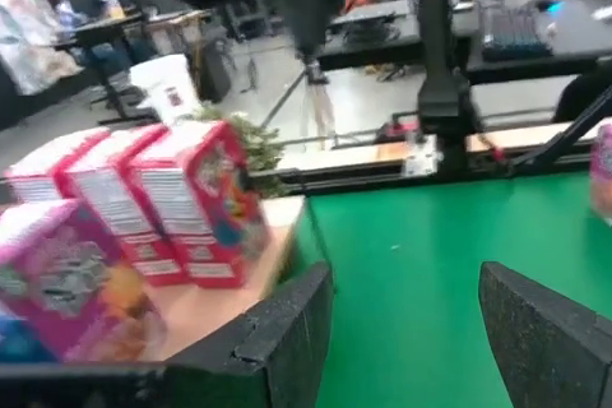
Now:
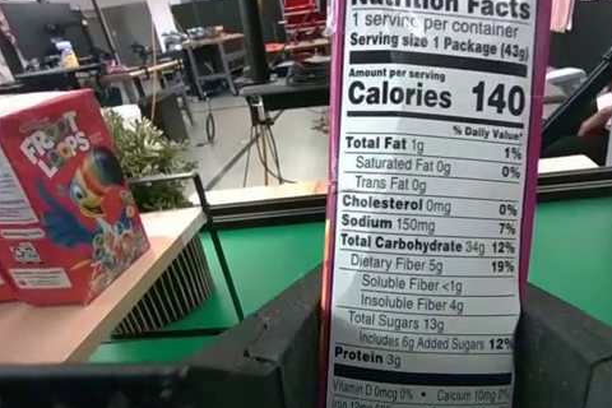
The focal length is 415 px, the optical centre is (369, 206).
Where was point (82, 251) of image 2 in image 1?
[237, 249]
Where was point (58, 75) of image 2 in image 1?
[106, 28]
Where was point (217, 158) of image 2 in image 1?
[261, 104]
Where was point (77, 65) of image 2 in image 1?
[122, 17]
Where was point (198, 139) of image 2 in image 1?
[241, 85]
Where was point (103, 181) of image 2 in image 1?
[242, 190]
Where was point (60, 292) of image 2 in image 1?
[225, 280]
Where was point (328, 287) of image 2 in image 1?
moved
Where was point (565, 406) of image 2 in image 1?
on the gripper
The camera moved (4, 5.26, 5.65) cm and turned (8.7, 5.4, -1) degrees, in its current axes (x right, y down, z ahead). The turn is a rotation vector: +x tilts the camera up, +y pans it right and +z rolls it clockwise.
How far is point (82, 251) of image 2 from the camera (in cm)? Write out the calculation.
Same point in image 1: (237, 249)
Lens distortion: small
With the camera's turn undone = (237, 249) rotated by (-8.7, -5.4, 1) degrees = (187, 314)
Parallax in x = 187 - 82 = 105 px
Pixels from centre = 187 - 369 = -182 px
Depth = (focal length * move right - pixels from centre * move ahead) / parallax = (415 * 4 - (-182) * 5.65) / 105 = (1660 - (-1028.3)) / 105 = 2688.3 / 105 = 25.6 cm
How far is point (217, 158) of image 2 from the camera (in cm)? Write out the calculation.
Same point in image 1: (261, 104)
Lens distortion: small
With the camera's turn undone = (261, 104) rotated by (-8.7, -5.4, 1) degrees = (223, 165)
Parallax in y = 165 - 158 = 7 px, too small to triangulate
Estimated depth ≈ 365.6 cm
